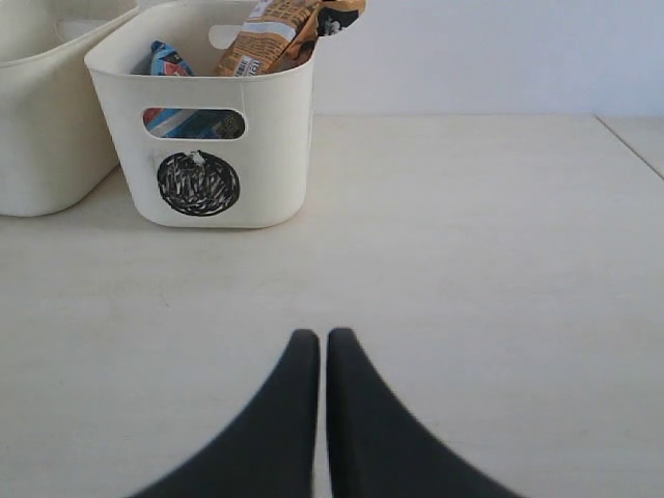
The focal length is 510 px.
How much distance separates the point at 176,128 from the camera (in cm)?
45.8

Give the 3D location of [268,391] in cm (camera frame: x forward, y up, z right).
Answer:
(8.7, -2.8, -1.1)

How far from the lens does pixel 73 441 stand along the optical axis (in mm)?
292

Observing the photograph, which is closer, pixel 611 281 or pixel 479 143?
pixel 611 281

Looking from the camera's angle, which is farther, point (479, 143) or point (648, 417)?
point (479, 143)

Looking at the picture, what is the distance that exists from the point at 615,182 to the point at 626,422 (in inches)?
12.02

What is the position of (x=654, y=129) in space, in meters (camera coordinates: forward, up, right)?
(0.641, 0.121, 0.401)

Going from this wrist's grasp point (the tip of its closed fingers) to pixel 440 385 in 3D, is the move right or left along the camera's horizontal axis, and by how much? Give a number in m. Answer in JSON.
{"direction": "right", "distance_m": 0.069}

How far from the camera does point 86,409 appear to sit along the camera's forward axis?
0.309m

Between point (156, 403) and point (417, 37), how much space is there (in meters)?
0.498

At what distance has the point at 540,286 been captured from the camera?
1.311ft

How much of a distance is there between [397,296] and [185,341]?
15.8cm

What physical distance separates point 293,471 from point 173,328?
32.0cm

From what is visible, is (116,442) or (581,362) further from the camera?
(581,362)

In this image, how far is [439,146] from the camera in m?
0.601

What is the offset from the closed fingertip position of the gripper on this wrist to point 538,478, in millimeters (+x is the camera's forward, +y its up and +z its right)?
(155, -102, 111)

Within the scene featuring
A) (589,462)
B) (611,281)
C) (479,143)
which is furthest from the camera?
(479,143)

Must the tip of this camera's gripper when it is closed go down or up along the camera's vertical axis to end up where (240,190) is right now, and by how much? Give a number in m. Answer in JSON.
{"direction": "up", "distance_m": 0.063}

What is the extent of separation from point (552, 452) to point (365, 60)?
486mm

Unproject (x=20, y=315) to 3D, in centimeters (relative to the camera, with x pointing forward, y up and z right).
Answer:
(37.4, -6.4, -22.5)

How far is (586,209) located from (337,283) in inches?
10.33

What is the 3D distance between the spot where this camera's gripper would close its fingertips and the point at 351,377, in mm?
29

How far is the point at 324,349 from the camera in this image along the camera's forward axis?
4.08 inches

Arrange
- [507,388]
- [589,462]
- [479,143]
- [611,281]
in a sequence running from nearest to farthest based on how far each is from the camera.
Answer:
[589,462] → [507,388] → [611,281] → [479,143]

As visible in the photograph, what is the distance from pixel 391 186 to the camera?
52.5 centimetres

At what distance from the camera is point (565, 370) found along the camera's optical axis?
33.3 cm

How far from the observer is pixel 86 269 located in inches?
16.40
